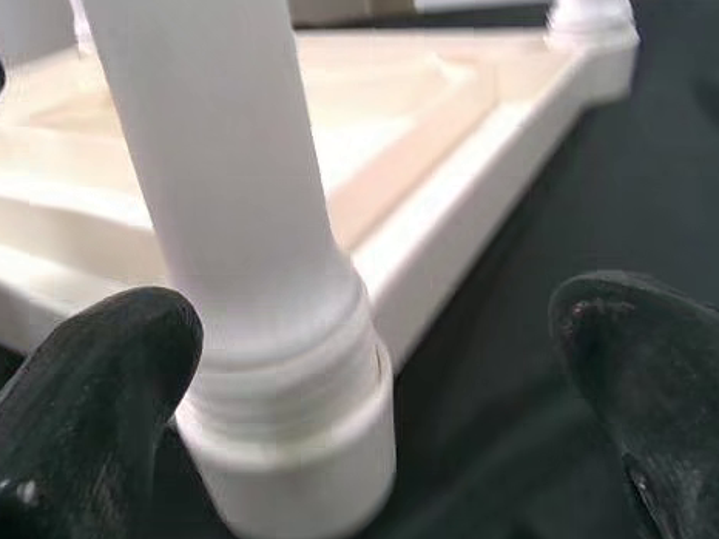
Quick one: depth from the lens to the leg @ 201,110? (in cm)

10.1

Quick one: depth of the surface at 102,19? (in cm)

9.7

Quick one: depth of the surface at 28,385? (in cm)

6.5

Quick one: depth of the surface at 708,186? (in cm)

25.3

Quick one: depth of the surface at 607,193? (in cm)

25.8

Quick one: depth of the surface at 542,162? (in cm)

28.8

